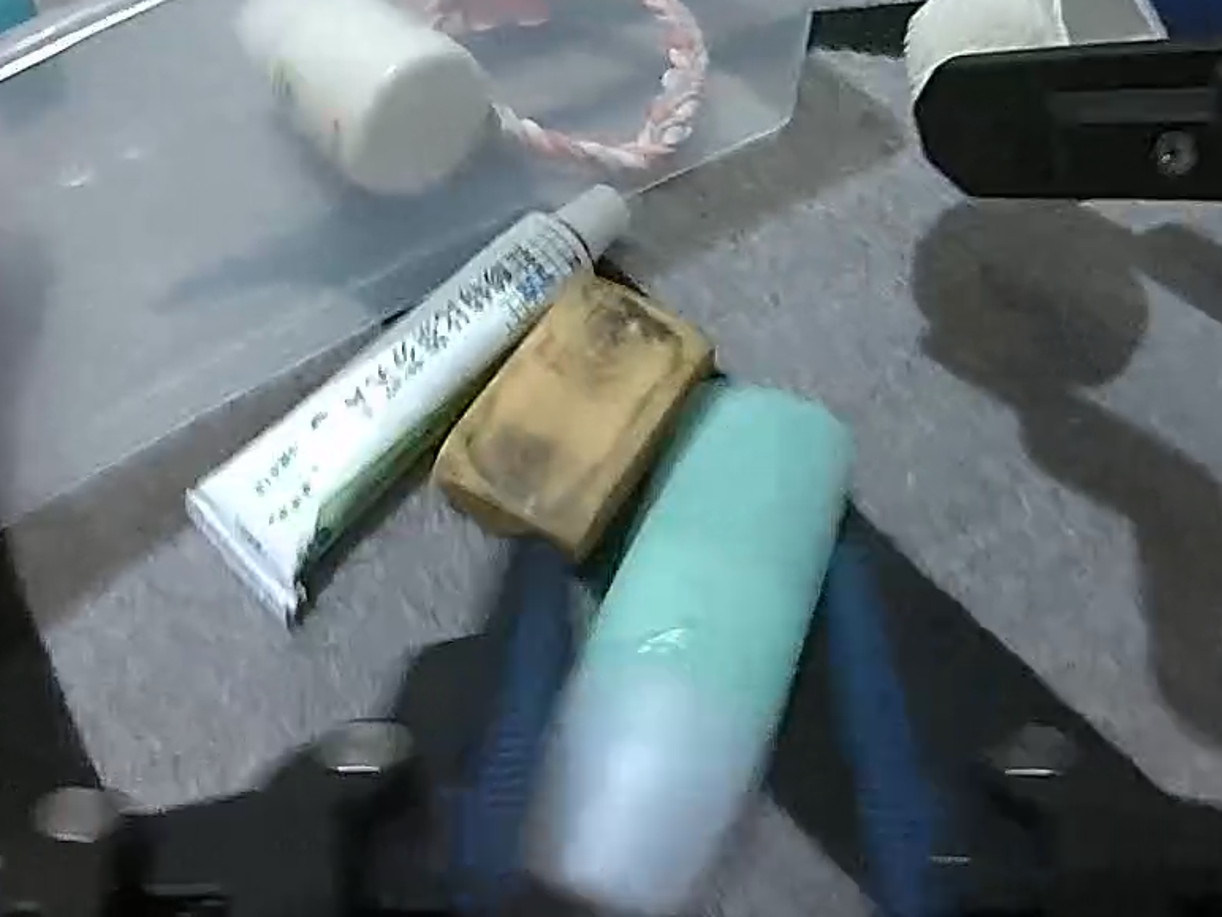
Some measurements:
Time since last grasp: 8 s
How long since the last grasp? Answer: 8 seconds
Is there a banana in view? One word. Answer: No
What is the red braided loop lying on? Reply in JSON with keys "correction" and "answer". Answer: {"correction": "the braided loop is pink and white, not red", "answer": "a translucent plastic surface"}
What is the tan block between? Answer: The tan block is between a white squeeze tube and a mint green bottle.
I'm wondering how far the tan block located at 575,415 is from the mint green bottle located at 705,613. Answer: 4 centimetres
